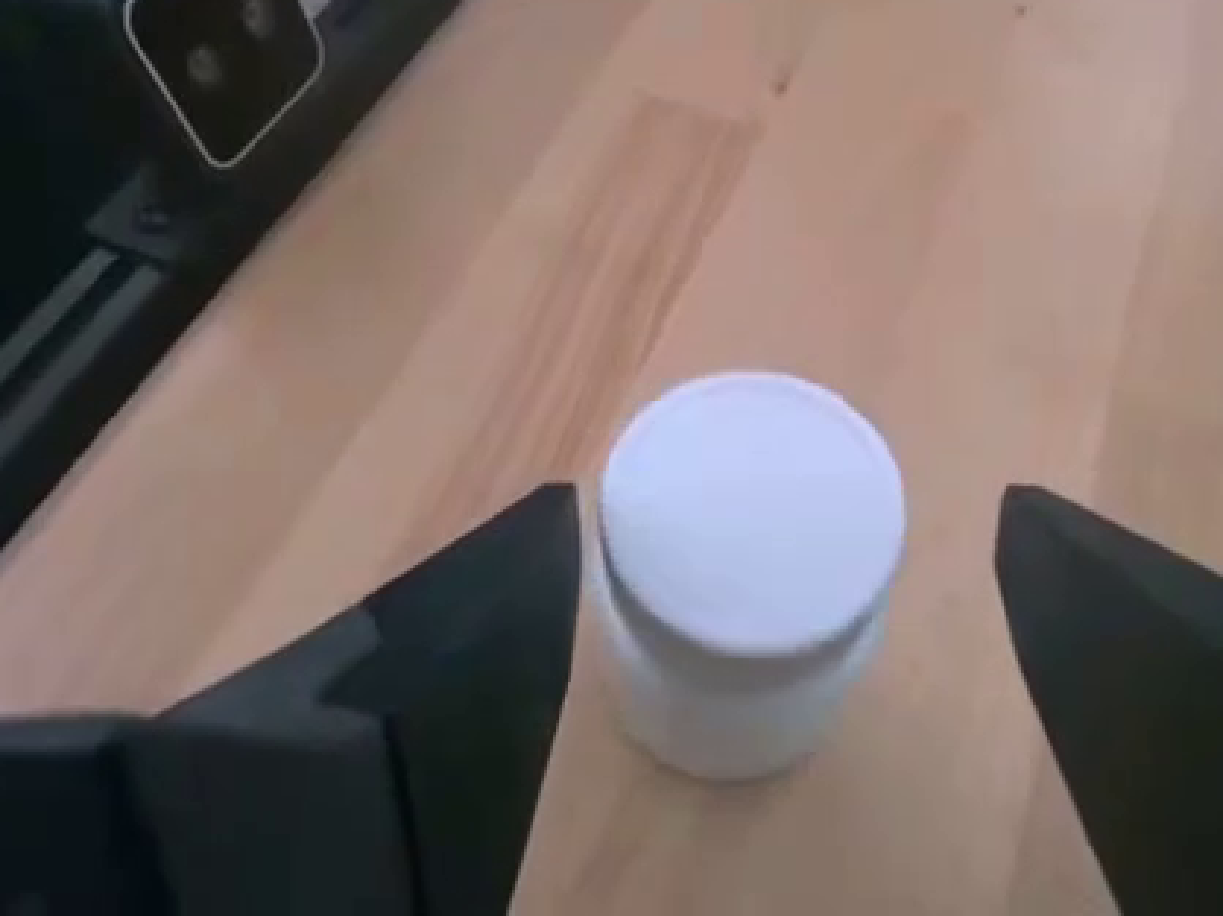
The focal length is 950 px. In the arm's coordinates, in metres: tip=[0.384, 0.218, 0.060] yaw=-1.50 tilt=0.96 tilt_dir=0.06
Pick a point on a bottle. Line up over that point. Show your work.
Bottle: at (750, 566)
Where the gripper would land: (789, 547)
Gap right in the image: about -0.005 m
Gap up in the image: about -0.005 m
Image right, in the arm's axes = (cos(yaw), sin(yaw)) = (cos(-1.50), sin(-1.50)) = (0.071, -0.997)
Image up, in the arm's axes = (-sin(yaw), cos(yaw)) = (0.997, 0.071)
Move = gap right * image right + gap up * image up = -0.005 * (0.071, -0.997) + (-0.005) * (0.997, 0.071) = (-0.005, 0.005) m
Target = tip + move = (0.384, 0.218) + (-0.005, 0.005) = (0.379, 0.223) m
Length of the move = sqrt((-0.005)^2 + 0.005^2) = 0.007 m
Lined up already (within 0.02 m)? 0.007 < 0.02, so yes
